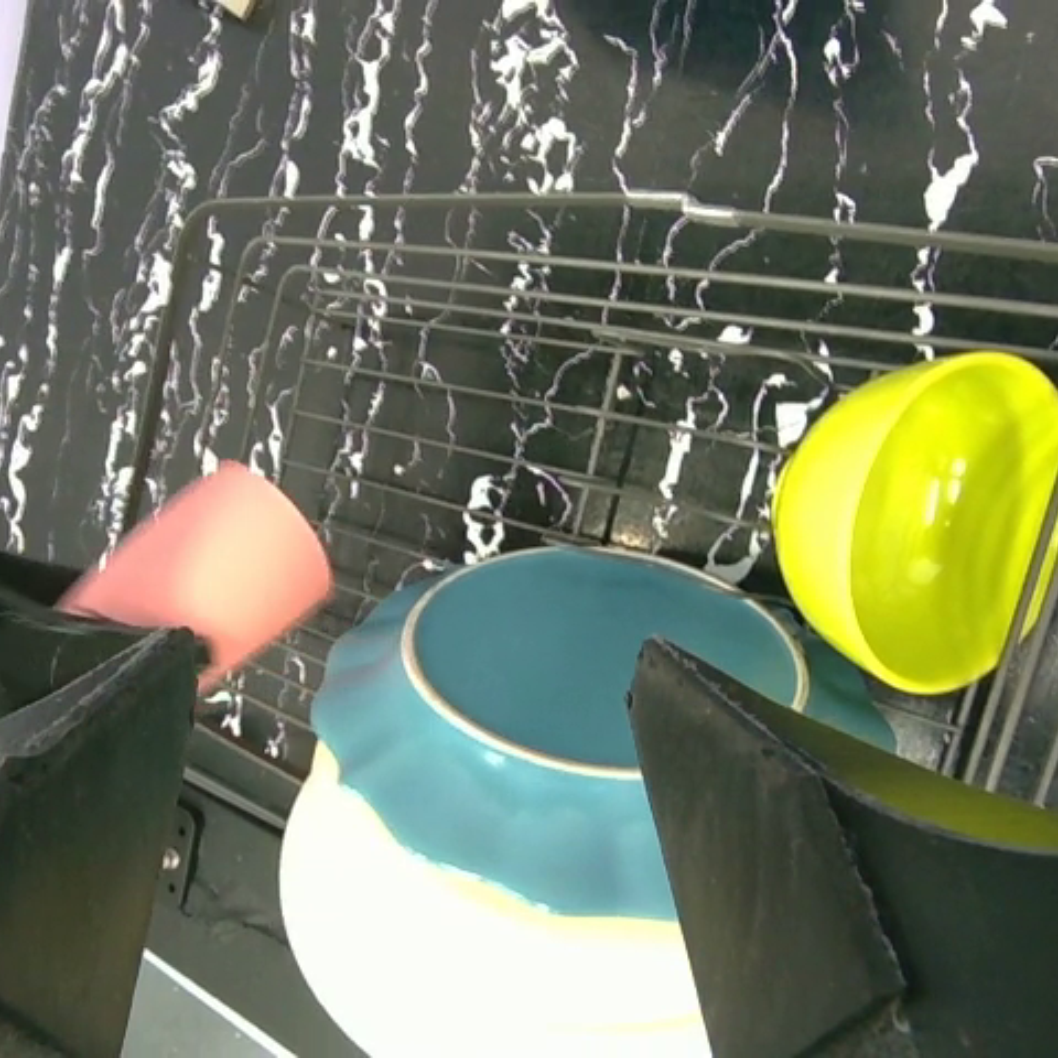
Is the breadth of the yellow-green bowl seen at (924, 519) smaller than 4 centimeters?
no
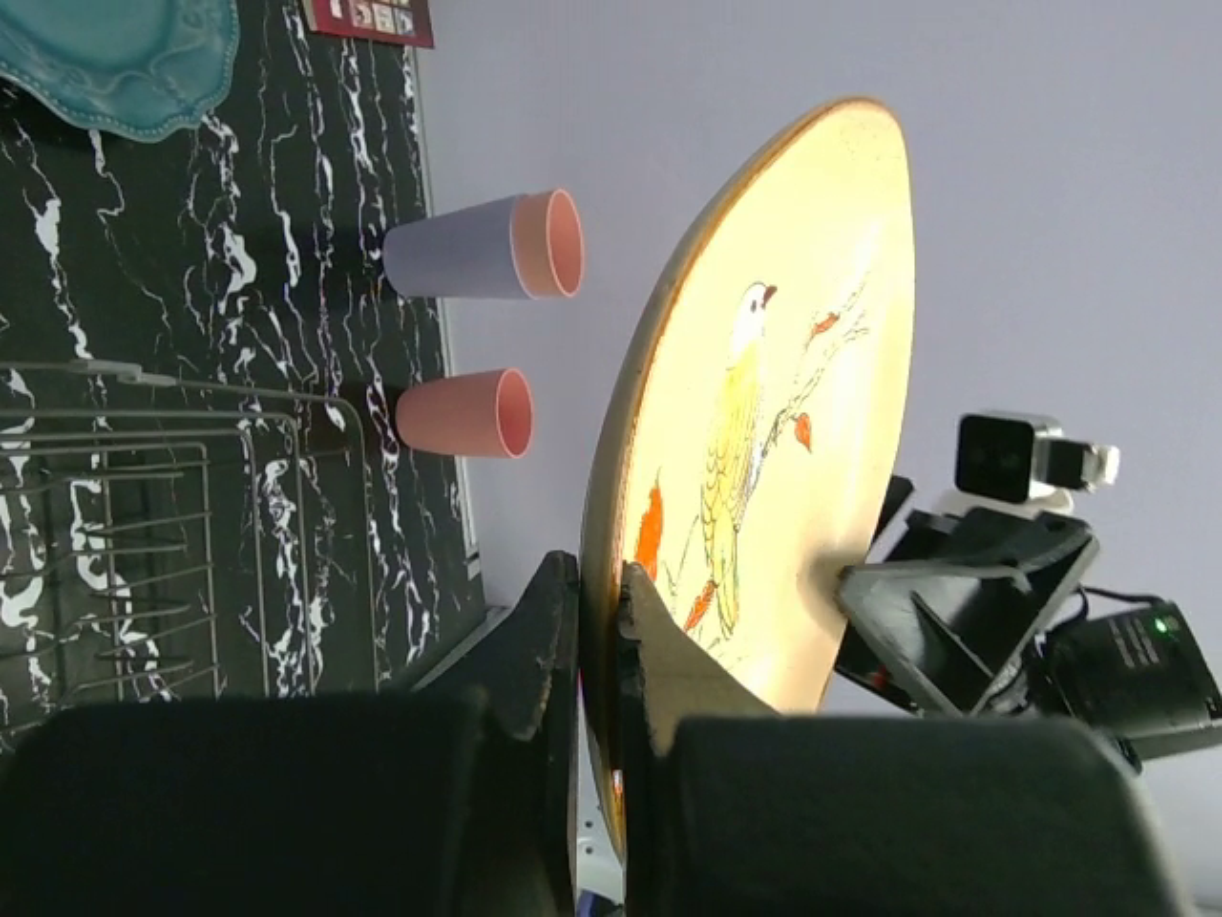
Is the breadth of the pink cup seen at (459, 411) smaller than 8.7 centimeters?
yes
